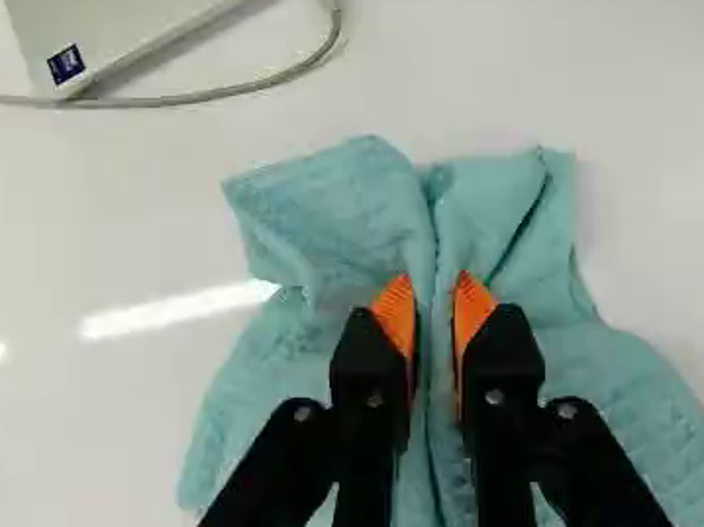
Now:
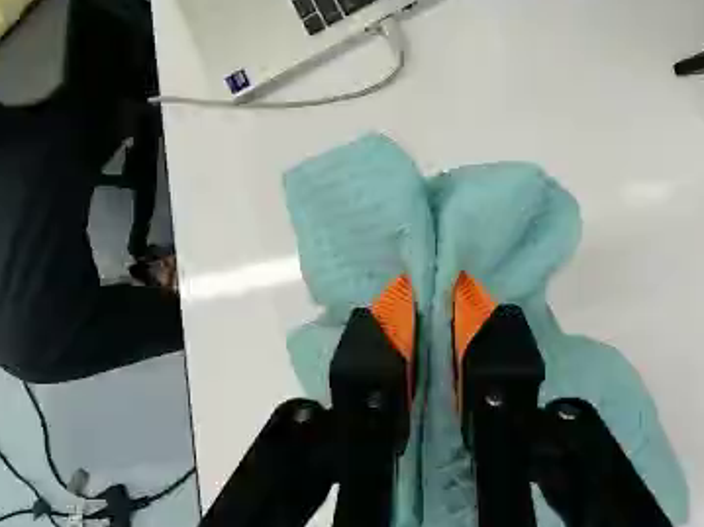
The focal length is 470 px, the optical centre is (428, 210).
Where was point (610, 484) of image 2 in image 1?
on the gripper
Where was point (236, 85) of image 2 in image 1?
[62, 70]
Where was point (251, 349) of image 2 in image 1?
out of view
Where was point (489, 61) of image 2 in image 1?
[480, 25]
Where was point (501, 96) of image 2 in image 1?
[501, 82]
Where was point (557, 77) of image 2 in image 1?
[595, 48]
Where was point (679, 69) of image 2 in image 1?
out of view
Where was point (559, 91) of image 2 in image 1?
[599, 70]
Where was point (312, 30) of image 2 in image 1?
out of view
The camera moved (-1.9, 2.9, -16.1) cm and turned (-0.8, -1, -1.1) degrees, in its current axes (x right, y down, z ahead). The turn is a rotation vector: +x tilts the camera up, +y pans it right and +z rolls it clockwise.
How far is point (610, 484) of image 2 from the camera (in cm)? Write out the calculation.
Match in image 1: it moves with the camera, so can't triangulate
Depth by eye ≈ 10.3 cm
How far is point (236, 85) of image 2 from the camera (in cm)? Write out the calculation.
Match in image 1: (62, 70)
Lens distortion: small
Corrected for the turn = (62, 70) rotated by (0.8, 1, 1.1) degrees = (76, 58)
Disparity in x = 76 - 236 = -160 px
Pixels from centre = 76 - 428 = -352 px
Depth = (focal length × move right - pixels from centre × move ahead) / disparity = (470 × (-1.9) - (-352) × (-16.1)) / (-160) = (-893 - 5667.2) / (-160) = -6560.2 / (-160) = 41.0 cm
